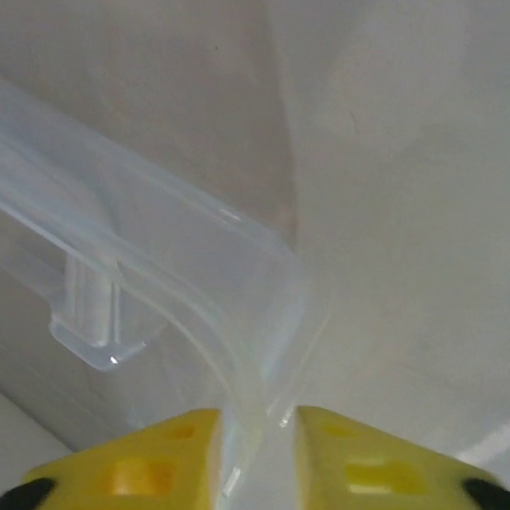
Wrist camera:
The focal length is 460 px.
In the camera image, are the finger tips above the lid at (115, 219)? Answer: No.
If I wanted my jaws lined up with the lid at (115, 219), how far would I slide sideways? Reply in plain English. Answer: It comes to 4.6cm to the left.
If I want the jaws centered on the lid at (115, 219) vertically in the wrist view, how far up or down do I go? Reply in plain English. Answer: Around 2.0cm up, I think.
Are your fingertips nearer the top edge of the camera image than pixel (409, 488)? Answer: Yes.
